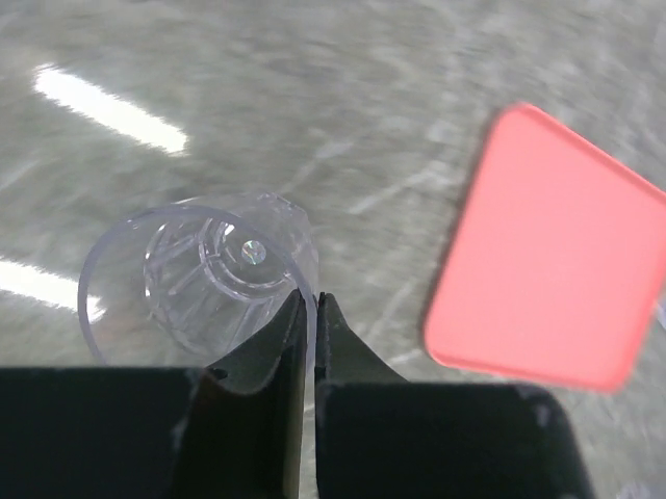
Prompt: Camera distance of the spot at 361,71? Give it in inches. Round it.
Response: 11 in.

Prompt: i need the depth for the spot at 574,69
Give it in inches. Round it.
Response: 14 in.

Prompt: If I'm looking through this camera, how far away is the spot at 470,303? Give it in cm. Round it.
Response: 35 cm.

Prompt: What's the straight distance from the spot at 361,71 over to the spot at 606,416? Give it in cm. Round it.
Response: 49 cm.

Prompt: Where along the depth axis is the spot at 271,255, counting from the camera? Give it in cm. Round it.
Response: 25 cm.

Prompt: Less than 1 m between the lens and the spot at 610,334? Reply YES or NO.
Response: YES.

